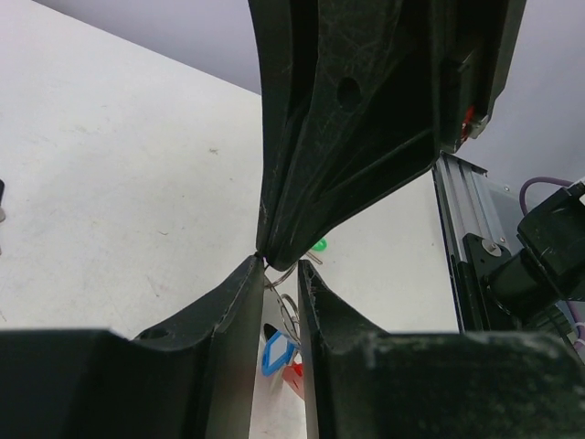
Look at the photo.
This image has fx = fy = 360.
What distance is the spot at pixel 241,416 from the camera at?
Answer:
Approximately 9.4 centimetres.
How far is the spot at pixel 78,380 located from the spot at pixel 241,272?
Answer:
Approximately 9.3 centimetres.
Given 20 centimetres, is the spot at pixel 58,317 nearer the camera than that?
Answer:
No.
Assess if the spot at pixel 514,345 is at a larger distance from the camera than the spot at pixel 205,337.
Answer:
No.
